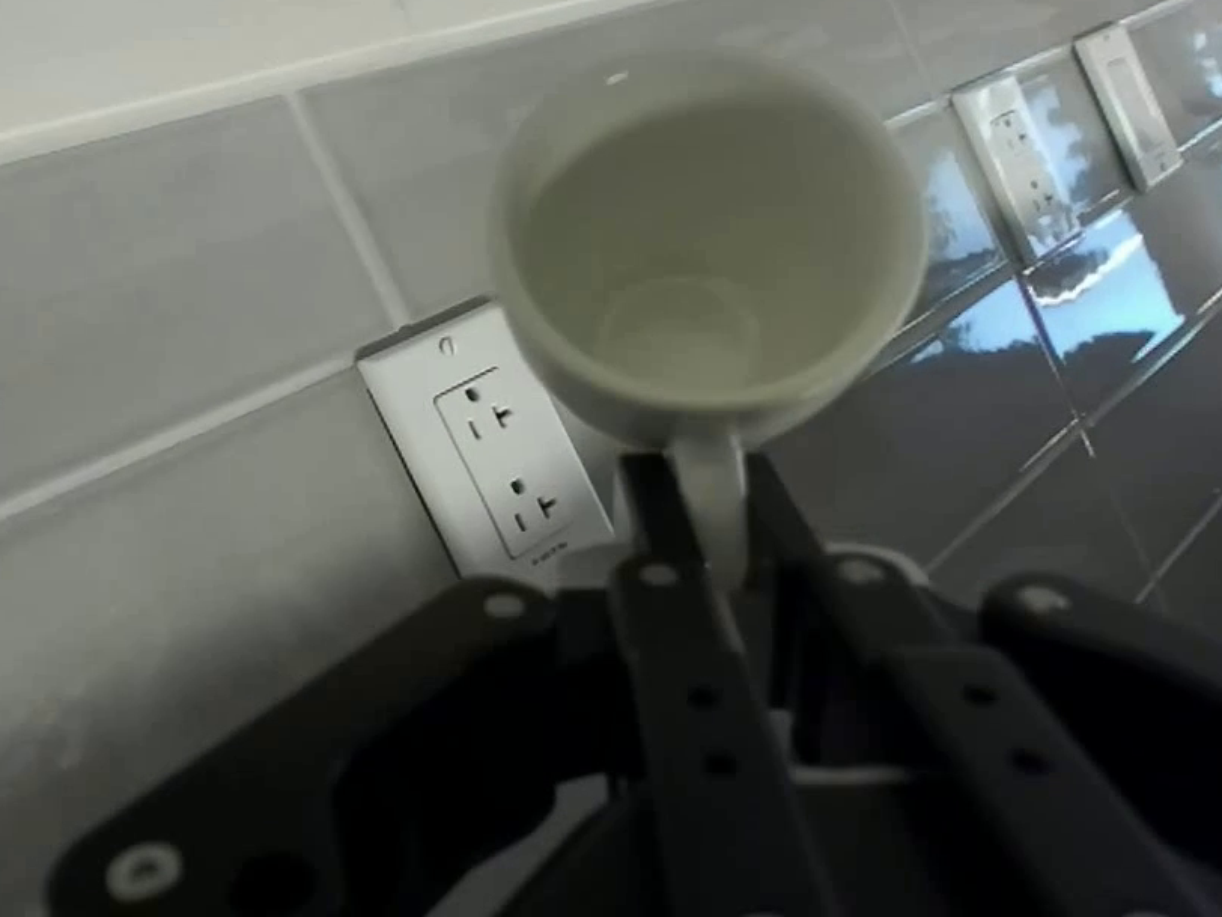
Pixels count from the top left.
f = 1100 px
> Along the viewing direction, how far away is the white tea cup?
Approximately 15.4 centimeters.
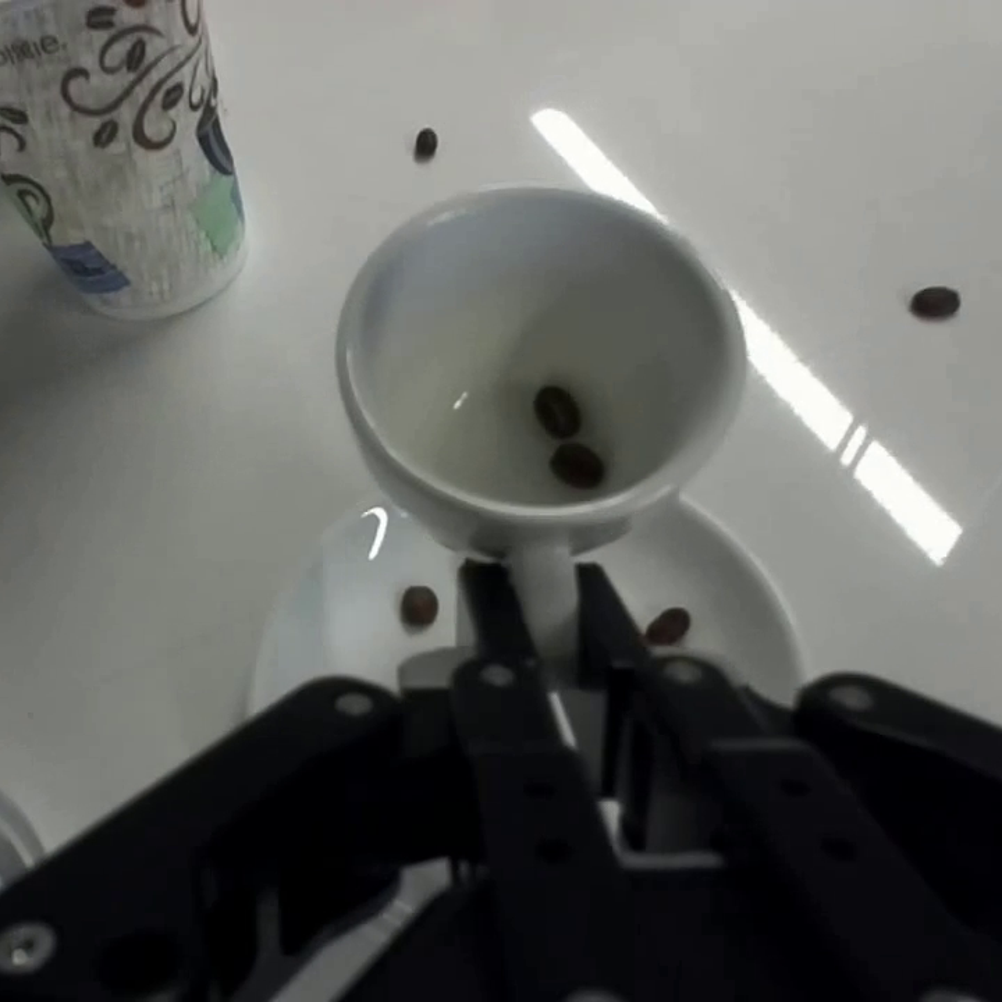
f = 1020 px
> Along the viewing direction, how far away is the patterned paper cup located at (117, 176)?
Approximately 26.5 centimeters.
